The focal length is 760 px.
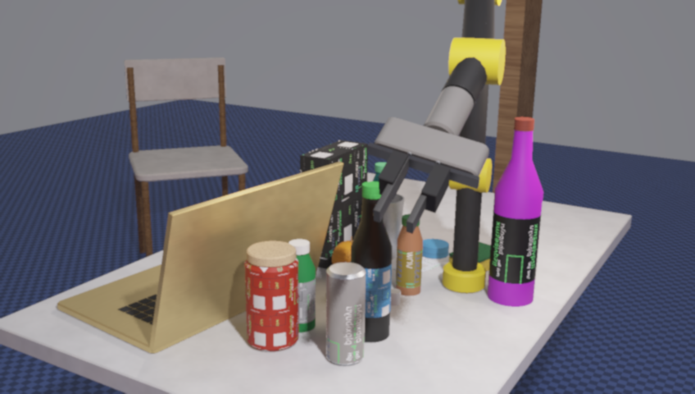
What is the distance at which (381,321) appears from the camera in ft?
3.60

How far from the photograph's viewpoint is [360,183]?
1.43m

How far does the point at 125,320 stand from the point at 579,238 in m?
0.91

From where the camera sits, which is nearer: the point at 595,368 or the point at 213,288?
the point at 213,288

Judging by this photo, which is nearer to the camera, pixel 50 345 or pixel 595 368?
pixel 50 345

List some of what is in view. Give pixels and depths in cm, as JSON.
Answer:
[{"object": "cylinder", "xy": [435, 249], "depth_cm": 142.1}, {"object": "can", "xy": [345, 313], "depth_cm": 101.1}, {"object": "bottle", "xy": [515, 224], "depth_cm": 118.8}]

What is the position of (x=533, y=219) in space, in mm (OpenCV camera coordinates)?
(293, 35, 1190)

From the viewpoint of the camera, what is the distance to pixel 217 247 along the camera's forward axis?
3.496 ft

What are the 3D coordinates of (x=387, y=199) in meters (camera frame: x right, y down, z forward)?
(0.043, 0.003, 0.814)

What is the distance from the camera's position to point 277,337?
1062mm

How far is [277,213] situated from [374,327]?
0.22 m

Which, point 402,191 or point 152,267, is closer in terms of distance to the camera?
point 152,267

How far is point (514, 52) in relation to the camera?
2.44 meters

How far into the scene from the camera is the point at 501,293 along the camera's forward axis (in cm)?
122.8

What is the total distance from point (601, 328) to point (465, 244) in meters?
1.67

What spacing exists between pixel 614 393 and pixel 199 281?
5.467 ft

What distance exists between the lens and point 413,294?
4.145 feet

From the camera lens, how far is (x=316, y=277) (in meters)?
1.33
